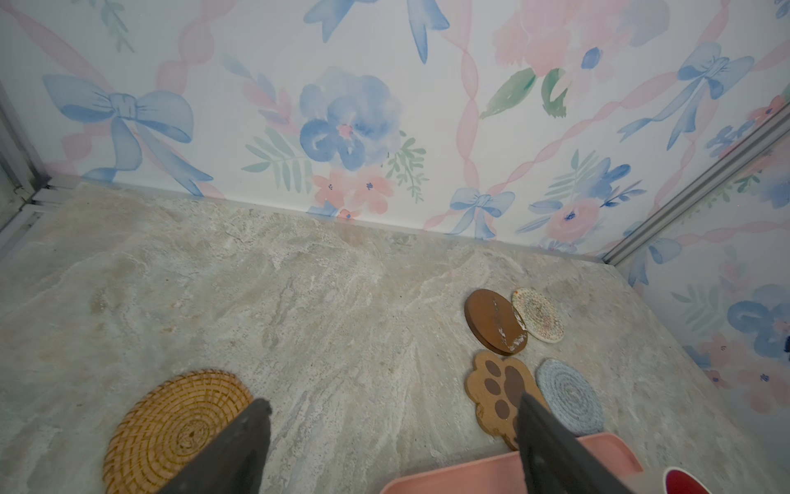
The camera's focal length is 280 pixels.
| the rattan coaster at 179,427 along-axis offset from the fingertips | 0.09 metres |
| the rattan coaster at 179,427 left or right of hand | left |
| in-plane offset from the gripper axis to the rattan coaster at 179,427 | 0.18 metres to the left and 0.15 metres down |
